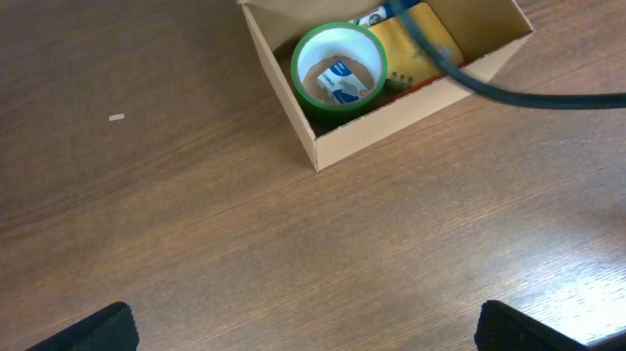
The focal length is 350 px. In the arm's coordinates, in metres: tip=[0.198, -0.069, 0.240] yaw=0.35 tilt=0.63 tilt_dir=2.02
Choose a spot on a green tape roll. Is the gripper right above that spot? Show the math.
Green tape roll: at (340, 38)
Spot straight below the gripper: (326, 274)
Error right in the picture ≈ 0.013 m
Error up in the picture ≈ 0.231 m
Picture right, in the arm's axes = (cos(yaw), sin(yaw)) = (cos(0.35), sin(0.35)) = (0.939, 0.343)
Picture up, in the arm's axes = (-sin(yaw), cos(yaw)) = (-0.343, 0.939)
Move = error right × picture right + error up × picture up = 0.013 × (0.939, 0.343) + 0.231 × (-0.343, 0.939) = (-0.067, 0.221) m
Goal = tip + move = (0.198, -0.069) + (-0.067, 0.221) = (0.131, 0.152) m
Distance to move = √((-0.067)² + 0.221²) = 0.231 m
Lined up (within 0.02 m)? 0.231 ≥ 0.02, so no
